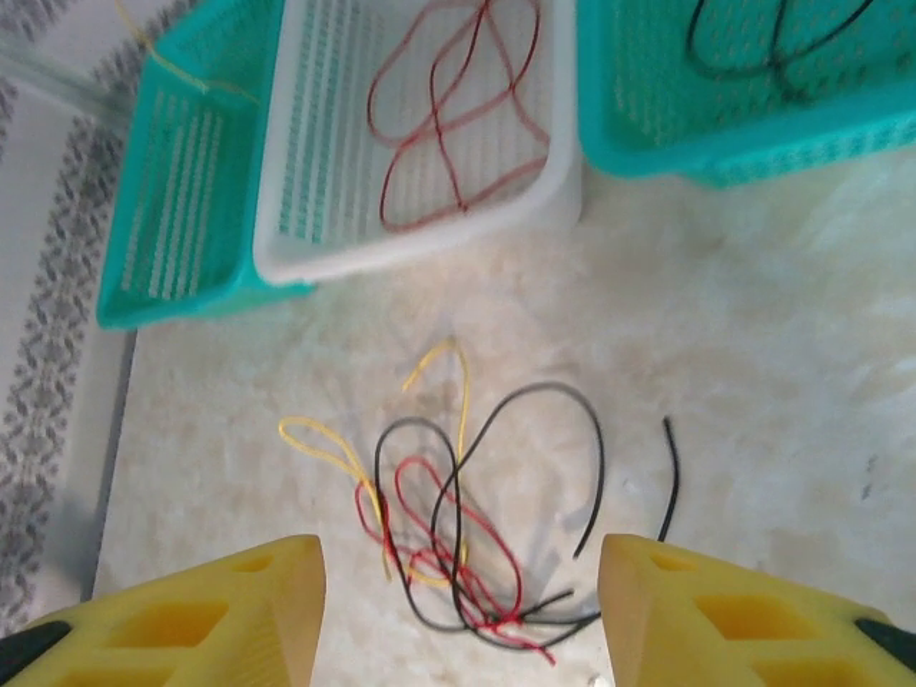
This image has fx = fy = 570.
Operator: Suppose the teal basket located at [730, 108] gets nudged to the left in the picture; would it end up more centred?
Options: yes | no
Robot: yes
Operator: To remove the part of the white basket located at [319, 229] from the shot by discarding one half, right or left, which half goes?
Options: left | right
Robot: left
